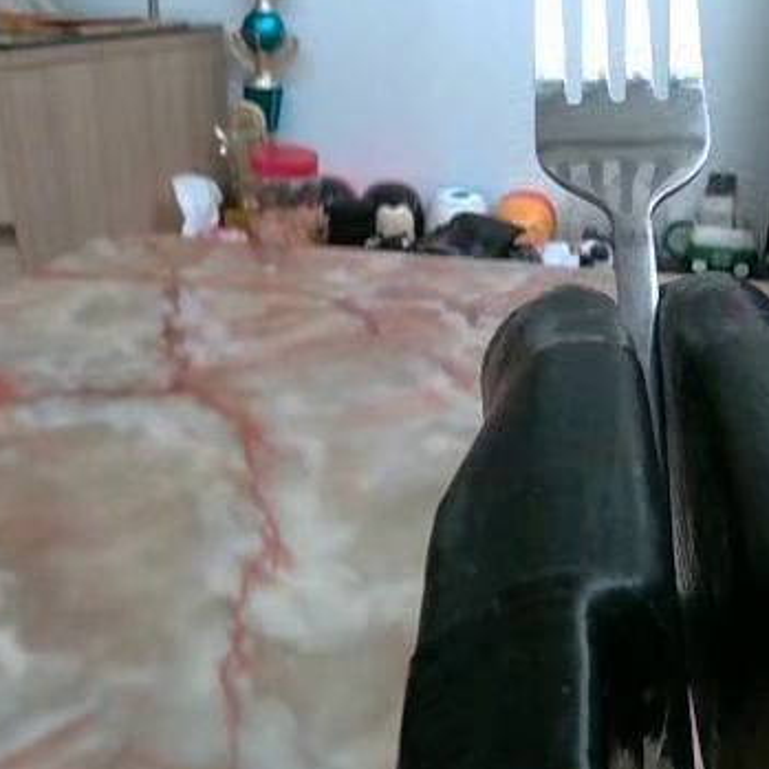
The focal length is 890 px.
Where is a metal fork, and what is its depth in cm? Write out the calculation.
Pixel: (624, 150)
Edge pixels: (536, 130), (708, 130)
Apparent span = 708 - 536 = 172 px
Real span ~ 2.3 cm
Depth = focal length * real span / apparent span = 890 * 2.3 / 172 = 11.9 cm
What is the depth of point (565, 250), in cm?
132.6
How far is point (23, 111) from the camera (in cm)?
88.1
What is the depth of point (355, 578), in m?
0.395
